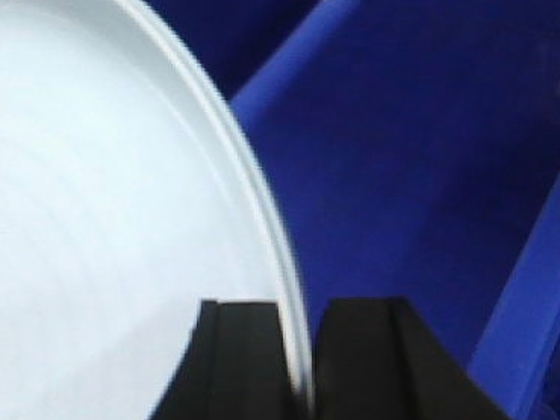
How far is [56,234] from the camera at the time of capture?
155 mm

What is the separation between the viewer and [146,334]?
0.149 meters

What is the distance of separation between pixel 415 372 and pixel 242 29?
21.35 inches

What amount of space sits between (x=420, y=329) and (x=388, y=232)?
0.363m

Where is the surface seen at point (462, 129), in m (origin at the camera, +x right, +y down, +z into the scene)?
(0.125, -0.055, 0.507)

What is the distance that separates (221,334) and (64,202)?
0.202 ft

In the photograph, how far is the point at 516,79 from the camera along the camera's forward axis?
0.524 meters

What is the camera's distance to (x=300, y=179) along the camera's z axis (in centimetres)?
51.6

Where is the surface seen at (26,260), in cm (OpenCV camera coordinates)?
(-5.2, 1.0, 15.8)

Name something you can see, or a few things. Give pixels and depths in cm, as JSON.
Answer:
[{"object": "plate", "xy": [14, 266], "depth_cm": 15.9}]

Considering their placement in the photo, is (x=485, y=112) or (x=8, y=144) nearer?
(x=8, y=144)

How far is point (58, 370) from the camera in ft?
0.511

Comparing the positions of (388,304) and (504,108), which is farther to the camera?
(504,108)

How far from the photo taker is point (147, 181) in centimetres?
14.7

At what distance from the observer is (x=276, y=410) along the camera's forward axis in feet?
0.296

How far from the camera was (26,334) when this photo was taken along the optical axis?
6.23 inches

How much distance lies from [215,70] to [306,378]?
515 mm
